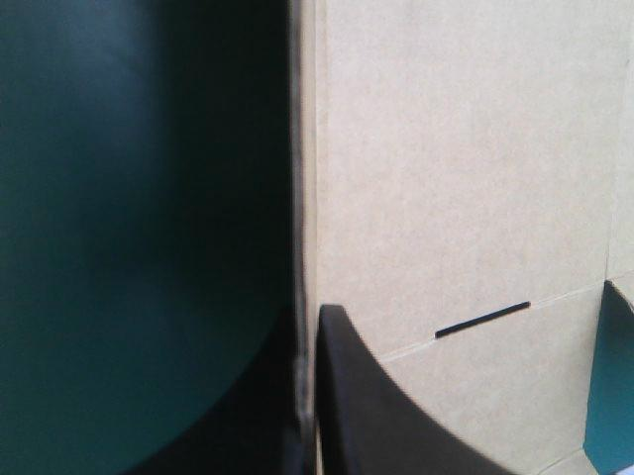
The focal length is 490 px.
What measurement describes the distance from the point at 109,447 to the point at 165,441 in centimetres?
2.0

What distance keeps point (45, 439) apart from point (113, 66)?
12.9cm

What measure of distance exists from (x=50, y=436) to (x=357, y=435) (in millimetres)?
150

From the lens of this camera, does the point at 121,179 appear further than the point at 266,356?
Yes

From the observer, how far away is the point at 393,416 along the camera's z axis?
0.072 meters

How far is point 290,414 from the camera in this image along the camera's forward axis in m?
0.073

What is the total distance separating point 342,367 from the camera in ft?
0.286

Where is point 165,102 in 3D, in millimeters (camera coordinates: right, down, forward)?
(-49, -37, 163)

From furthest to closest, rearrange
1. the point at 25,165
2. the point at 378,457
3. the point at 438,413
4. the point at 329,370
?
1. the point at 438,413
2. the point at 25,165
3. the point at 329,370
4. the point at 378,457

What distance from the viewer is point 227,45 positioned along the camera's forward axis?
0.166 meters

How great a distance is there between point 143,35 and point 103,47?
0.50 inches

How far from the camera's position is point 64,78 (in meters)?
0.151

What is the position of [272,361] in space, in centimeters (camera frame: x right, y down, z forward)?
(-0.7, 2.7, 8.8)

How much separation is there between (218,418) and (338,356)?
2.7 centimetres

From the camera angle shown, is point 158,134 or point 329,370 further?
point 158,134

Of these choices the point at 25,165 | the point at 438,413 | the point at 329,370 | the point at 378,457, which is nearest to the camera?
the point at 378,457

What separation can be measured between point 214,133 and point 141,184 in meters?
0.030

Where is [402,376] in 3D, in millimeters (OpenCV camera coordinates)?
(39, 71, 212)

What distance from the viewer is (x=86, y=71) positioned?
15.3 cm

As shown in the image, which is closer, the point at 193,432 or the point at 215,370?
the point at 193,432

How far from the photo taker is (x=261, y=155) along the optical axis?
178 millimetres

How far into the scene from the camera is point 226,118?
171 mm

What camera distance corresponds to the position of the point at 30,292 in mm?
159
